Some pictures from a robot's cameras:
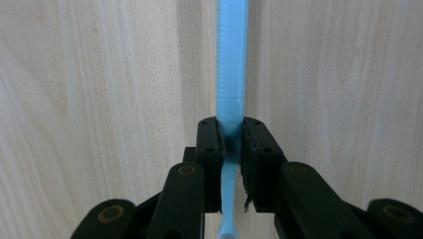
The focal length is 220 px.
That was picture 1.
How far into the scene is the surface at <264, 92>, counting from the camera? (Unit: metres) 0.14 m
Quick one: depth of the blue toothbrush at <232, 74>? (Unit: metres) 0.08 m
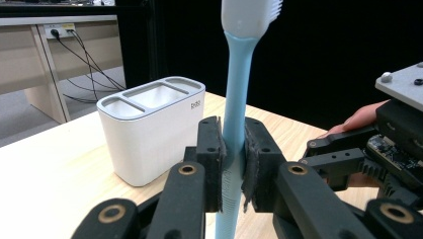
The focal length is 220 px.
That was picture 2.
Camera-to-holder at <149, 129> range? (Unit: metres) 0.26 m
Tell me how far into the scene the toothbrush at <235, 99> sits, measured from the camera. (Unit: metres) 0.08 m
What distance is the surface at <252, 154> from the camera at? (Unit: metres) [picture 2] 0.08 m
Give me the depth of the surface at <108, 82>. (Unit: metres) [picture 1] 0.14 m
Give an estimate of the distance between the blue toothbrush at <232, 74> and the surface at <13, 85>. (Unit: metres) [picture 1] 0.14 m
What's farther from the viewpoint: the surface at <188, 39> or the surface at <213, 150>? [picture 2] The surface at <188, 39>
